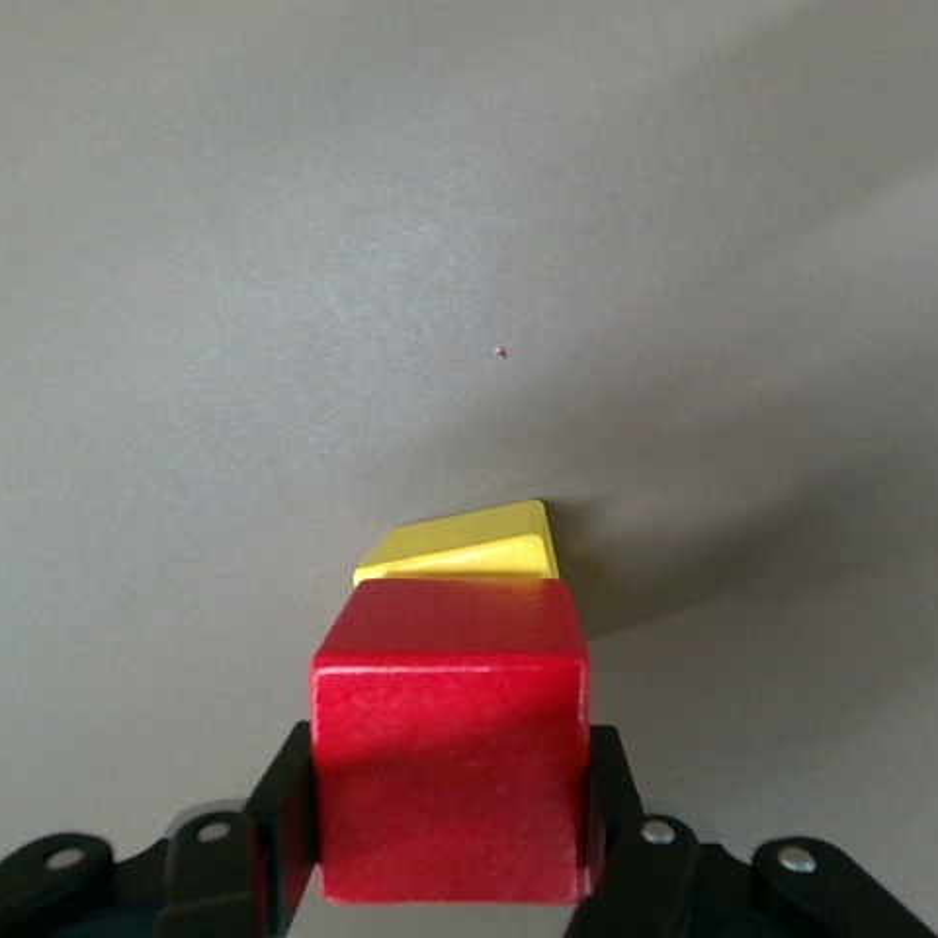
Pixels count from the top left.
Estimate the camera's range to the yellow cube near 489,542. Give it in centimeters. Round it.
Answer:
approximately 19 cm
Estimate the camera's range to the red block near 446,682. Give it in centimeters. Round it.
Answer:
approximately 14 cm
how wide would u say the red block near 446,682 is
Give it in centimeters. Round it.
Answer:
approximately 5 cm
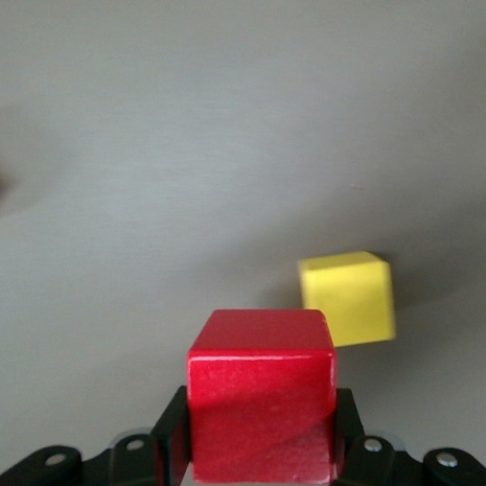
Estimate the camera's range to the red block near 261,366. Give it in centimeters. Round it.
Answer:
approximately 14 cm
Estimate the camera's range to the yellow cube near 347,286. Give it in centimeters. Round it.
Answer:
approximately 25 cm
